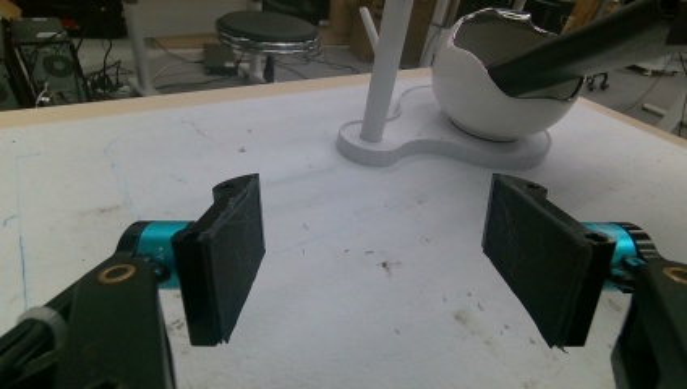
Depth reading at pixel 161,229?
A: 170mm B: 19mm C: 81mm D: 39mm
C
how far away is pixel 459,339 from pixel 96,248
A: 204mm B: 102mm
A
Depth of pixel 459,339 from the viewer?
A: 185mm B: 384mm C: 266mm
A
Is pixel 96,248 or is pixel 436,185 the farther one from the camera?
A: pixel 96,248 B: pixel 436,185
B
What's the distance from my viewpoint to pixel 59,68?
A: 1268mm B: 2199mm
A
For this image, determine the depth of pixel 12,224.
A: 1574mm B: 199mm C: 790mm D: 397mm
B
Checking: how far is pixel 130,148 from my camera right now?
A: 273mm B: 93mm C: 160mm D: 54mm
A
